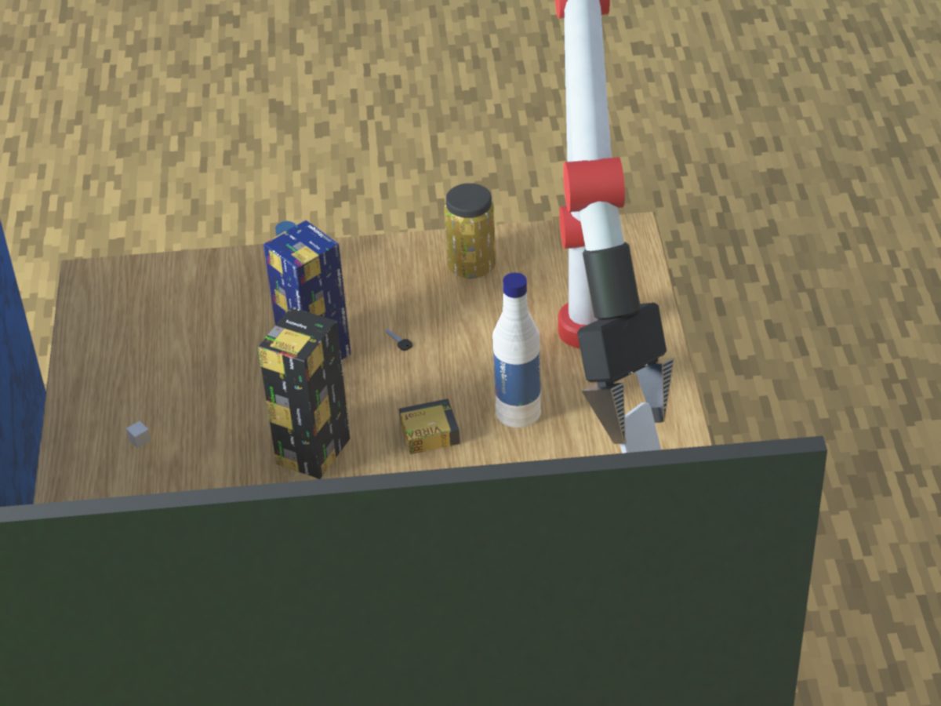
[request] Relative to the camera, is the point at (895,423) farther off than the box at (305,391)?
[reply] Yes.
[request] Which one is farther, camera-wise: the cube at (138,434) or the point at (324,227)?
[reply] The point at (324,227).
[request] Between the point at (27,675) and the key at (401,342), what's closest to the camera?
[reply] The point at (27,675).
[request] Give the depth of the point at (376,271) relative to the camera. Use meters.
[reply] 2.73 m.
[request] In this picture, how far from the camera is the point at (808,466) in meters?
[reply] 1.84 m.
